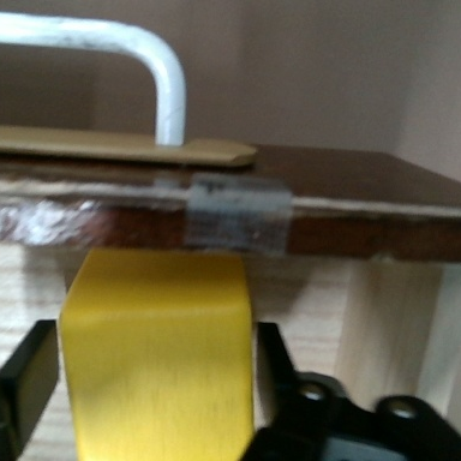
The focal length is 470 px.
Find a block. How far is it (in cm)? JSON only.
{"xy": [157, 322], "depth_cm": 12.6}
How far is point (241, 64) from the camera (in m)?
0.26
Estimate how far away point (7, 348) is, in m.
0.18
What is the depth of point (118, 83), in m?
0.26
